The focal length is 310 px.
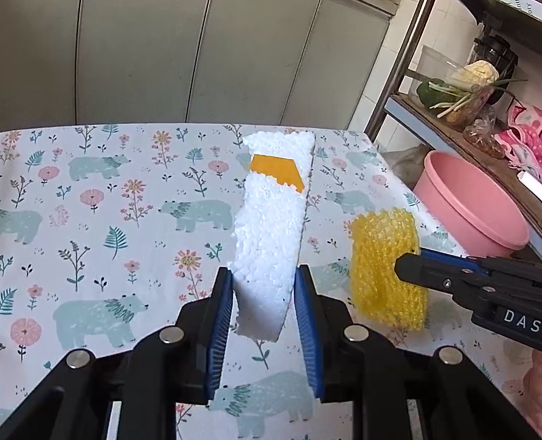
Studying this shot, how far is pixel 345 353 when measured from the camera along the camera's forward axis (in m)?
0.075

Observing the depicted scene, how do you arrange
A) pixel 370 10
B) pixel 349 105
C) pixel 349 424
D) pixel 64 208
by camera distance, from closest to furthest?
pixel 349 424 < pixel 64 208 < pixel 370 10 < pixel 349 105

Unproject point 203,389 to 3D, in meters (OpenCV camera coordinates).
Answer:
(-0.016, 0.041, 0.066)

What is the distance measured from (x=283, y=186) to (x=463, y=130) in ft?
2.370

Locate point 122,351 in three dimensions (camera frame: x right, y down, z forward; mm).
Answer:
(-90, 82, 165)

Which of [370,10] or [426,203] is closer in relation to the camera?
[426,203]

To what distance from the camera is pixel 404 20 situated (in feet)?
3.283

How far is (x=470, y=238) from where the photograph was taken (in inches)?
14.09

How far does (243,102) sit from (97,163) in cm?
90.1

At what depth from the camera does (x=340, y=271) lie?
0.270 metres

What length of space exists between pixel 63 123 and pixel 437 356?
1107 mm

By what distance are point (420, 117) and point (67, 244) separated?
720 mm

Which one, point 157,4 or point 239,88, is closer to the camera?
point 157,4

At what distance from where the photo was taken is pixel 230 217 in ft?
0.915

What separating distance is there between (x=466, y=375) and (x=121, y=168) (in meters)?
0.309

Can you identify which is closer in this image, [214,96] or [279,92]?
[214,96]

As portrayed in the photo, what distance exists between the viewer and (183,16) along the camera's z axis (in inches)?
30.22

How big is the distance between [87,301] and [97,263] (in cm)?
3.3

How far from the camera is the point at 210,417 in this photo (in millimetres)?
152

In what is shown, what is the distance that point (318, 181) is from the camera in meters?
0.364

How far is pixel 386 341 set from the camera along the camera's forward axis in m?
0.075

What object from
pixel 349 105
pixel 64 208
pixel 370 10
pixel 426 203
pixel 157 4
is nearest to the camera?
pixel 64 208

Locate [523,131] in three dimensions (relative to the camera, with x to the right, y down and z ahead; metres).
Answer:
(0.661, -0.216, 0.590)
